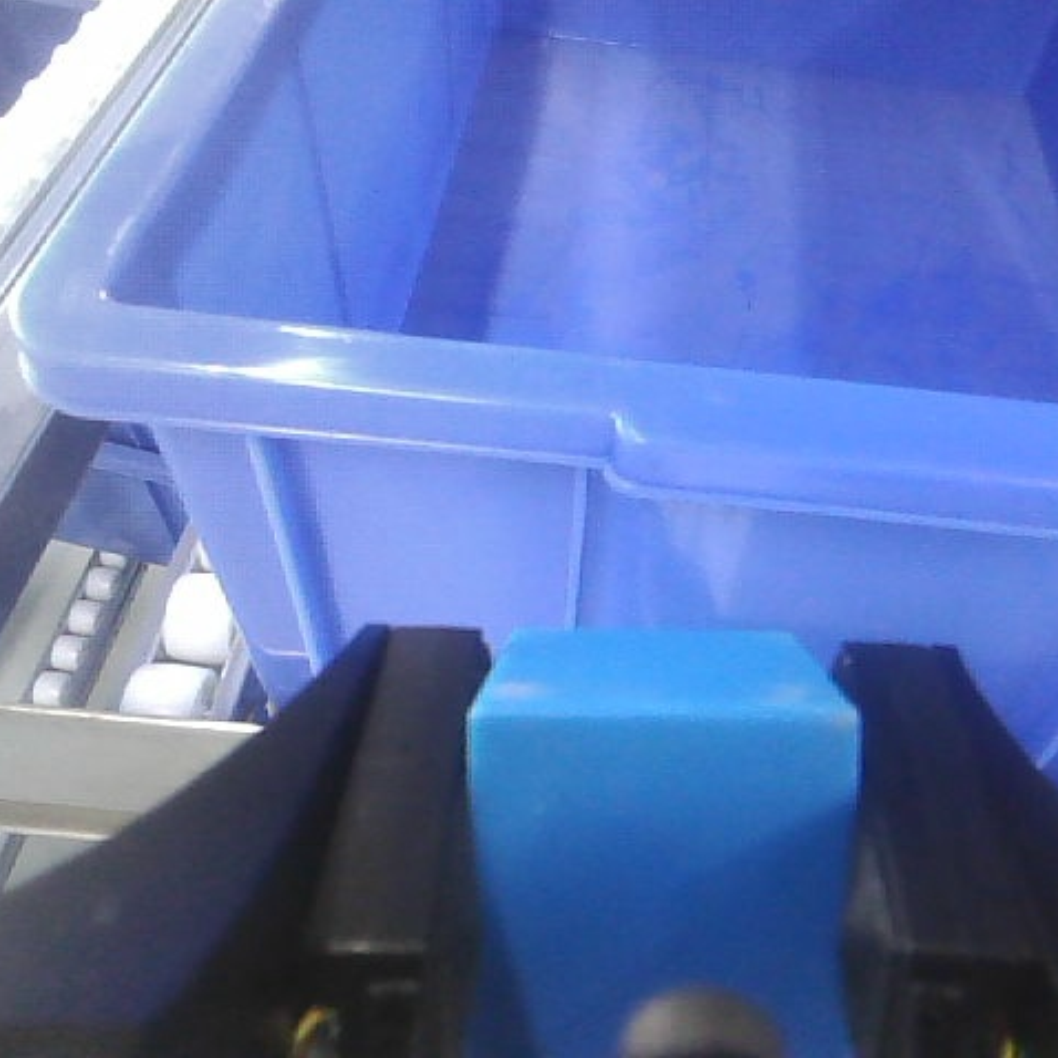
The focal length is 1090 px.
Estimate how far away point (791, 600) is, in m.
0.26
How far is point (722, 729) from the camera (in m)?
0.09
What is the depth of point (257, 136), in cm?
28.8
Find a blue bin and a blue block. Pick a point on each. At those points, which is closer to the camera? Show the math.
Blue bin: pixel (926, 317), depth ≈ 50.4 cm
Blue block: pixel (665, 780), depth ≈ 9.3 cm
Depths: 9.3 < 50.4
Closer to the camera: blue block
